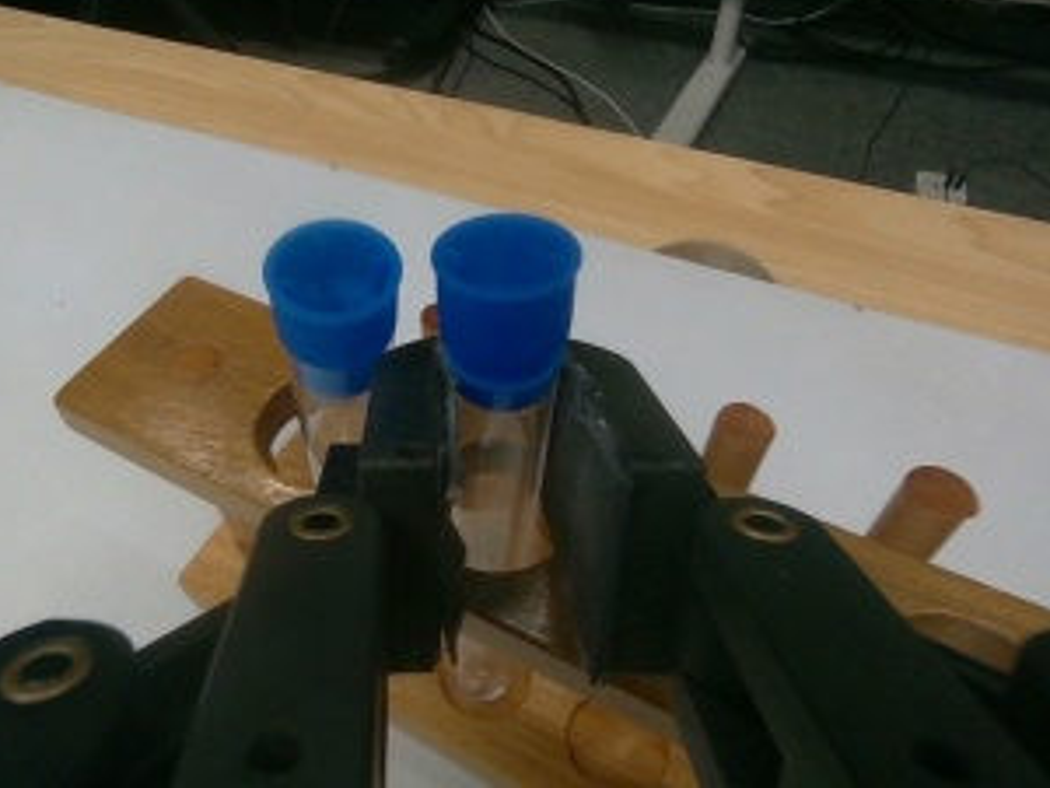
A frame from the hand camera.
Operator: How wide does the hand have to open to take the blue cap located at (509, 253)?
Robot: Approx. 1.2 centimeters.
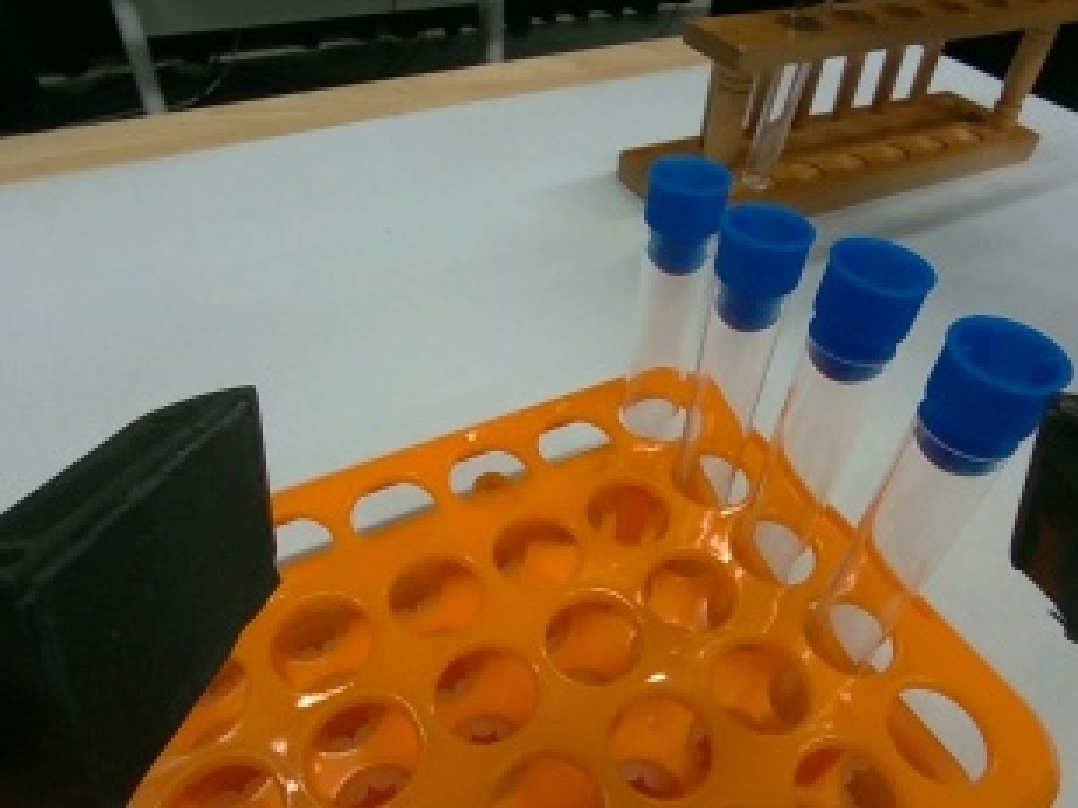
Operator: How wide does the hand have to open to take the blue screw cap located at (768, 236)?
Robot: Approx. 1.5 centimeters.
